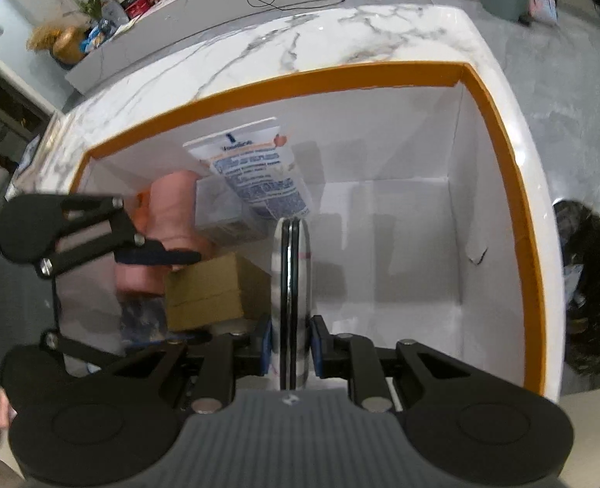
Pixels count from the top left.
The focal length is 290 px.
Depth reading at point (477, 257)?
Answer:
~13.8 centimeters.
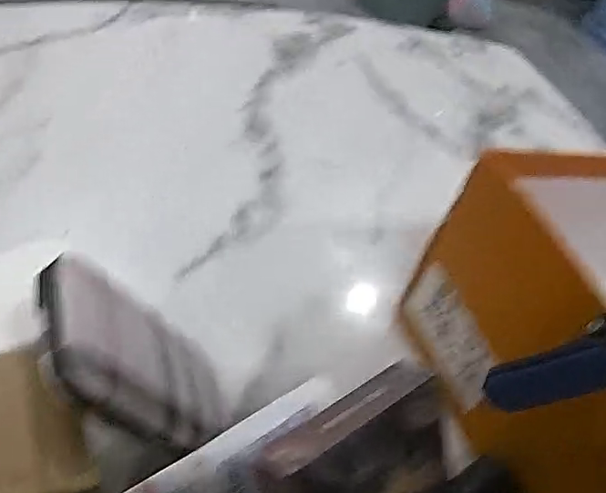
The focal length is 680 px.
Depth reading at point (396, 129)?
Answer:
~52.9 centimeters.
